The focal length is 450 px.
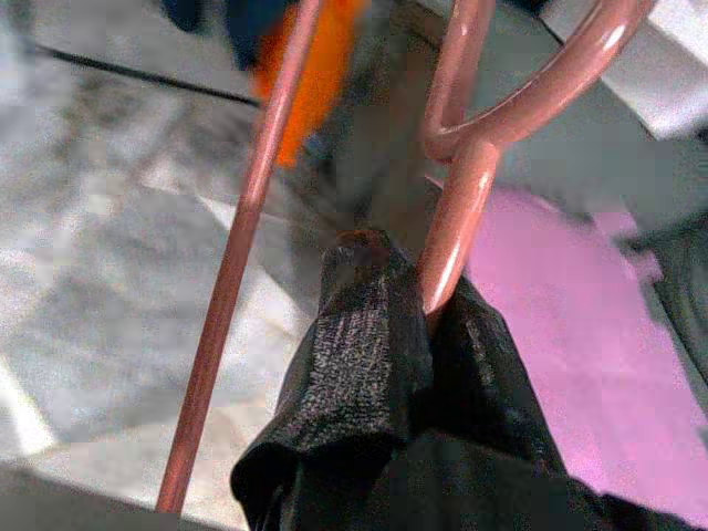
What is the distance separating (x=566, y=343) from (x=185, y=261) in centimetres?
70.6

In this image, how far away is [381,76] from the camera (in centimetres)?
87.3

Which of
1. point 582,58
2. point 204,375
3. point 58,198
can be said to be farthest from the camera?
point 58,198

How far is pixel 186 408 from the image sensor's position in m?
0.15

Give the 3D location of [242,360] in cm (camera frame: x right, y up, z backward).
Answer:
(-20.1, -18.2, -82.8)

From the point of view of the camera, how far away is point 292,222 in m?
1.07

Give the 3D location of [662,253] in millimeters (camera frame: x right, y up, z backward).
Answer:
(575, 15, -823)

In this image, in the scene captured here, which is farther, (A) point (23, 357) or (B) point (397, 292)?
(A) point (23, 357)

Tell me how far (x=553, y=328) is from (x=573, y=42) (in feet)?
1.72

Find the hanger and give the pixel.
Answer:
(456, 211)

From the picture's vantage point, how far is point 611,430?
49.3 centimetres

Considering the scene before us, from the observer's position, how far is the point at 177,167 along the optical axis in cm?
104.0

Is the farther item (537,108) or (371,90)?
(371,90)

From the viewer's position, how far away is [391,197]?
2.779 feet

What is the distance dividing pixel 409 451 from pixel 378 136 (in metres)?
0.86

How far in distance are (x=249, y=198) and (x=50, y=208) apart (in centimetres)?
90.7

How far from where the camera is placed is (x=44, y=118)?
0.98m

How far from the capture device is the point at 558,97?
0.07m
